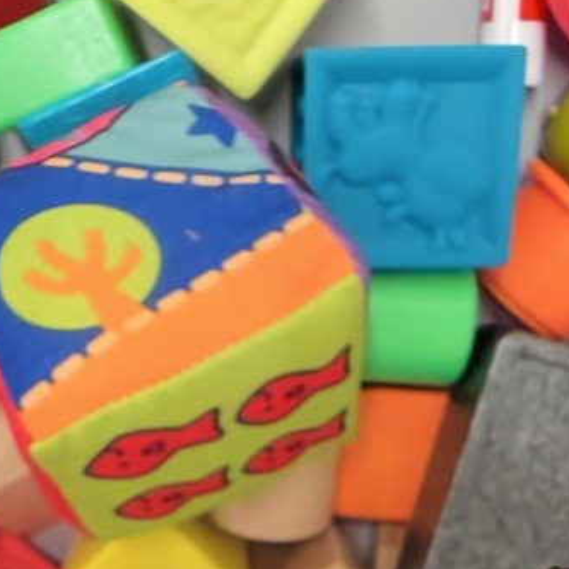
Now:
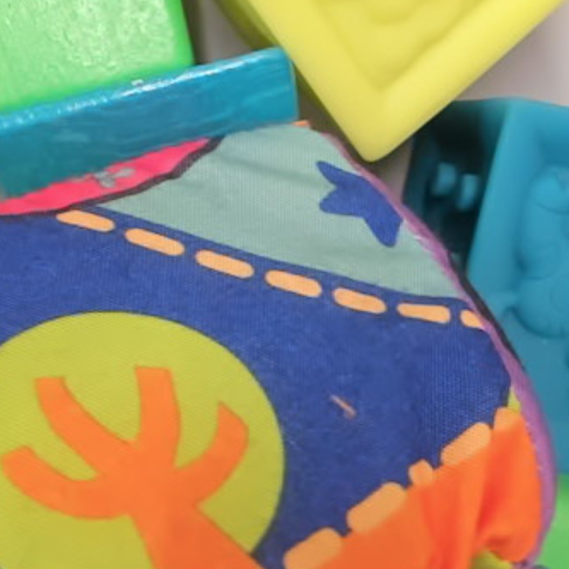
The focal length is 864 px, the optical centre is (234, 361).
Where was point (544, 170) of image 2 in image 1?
[335, 86]
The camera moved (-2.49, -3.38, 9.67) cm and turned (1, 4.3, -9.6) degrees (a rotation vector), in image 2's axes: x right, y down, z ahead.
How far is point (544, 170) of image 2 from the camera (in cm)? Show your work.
Match in image 1: (335, 86)
Lens distortion: small
Without the rotation = (335, 86) rotated by (-1, -4.3, 9.6) degrees = (312, 120)
Disparity in x = 312 - 544 = -232 px
Pixels from centre = 312 - 234 = 78 px
Depth = (focal length * move right - pixels from centre * move ahead) / disparity = (864 * (-2.49) - 78 * 9.67) / (-232) = (-2151.36 - 754.26) / (-232) = -2905.62 / (-232) = 12.5 cm
